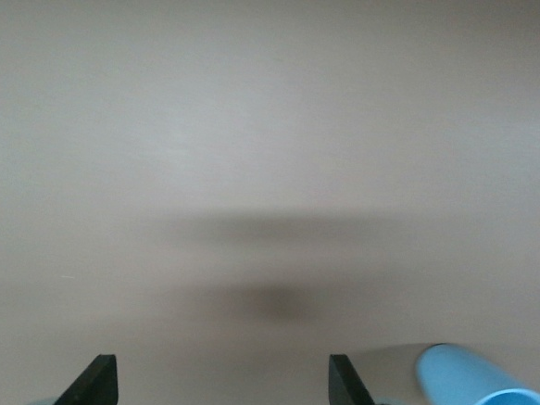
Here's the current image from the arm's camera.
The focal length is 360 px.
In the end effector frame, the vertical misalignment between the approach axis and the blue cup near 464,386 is 3.4 in down.
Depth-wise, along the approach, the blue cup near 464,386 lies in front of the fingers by 5.2 in.
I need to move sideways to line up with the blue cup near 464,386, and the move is 7.7 in right.
